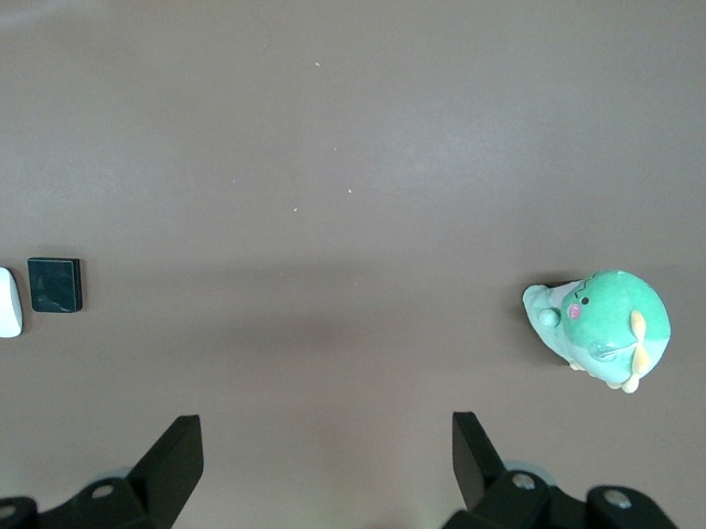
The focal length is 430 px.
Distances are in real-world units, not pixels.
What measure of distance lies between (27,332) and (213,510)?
0.42 metres

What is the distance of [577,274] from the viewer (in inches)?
23.71

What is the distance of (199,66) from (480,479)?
637 millimetres

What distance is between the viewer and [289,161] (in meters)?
0.61

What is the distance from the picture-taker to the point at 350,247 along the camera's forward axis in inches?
24.42

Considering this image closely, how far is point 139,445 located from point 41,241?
0.36 metres

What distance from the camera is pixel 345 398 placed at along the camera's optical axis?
0.66 m

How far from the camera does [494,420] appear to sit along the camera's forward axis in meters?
0.65

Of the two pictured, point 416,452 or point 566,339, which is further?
point 416,452

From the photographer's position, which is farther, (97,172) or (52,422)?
(52,422)

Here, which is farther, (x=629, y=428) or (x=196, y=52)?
(x=629, y=428)

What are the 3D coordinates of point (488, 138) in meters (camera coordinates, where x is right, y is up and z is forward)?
(0.181, 0.175, 0.582)

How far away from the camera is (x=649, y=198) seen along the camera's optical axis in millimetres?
577

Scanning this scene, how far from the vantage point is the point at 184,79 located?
0.60 meters

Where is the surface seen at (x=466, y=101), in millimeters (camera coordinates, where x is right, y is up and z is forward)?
(149, 223, 576)

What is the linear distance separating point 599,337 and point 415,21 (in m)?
0.45

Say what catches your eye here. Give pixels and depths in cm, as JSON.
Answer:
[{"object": "phone", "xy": [56, 283], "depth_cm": 63.9}, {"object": "green plush dinosaur", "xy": [601, 327], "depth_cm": 44.6}]

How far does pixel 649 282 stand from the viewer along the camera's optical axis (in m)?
0.60
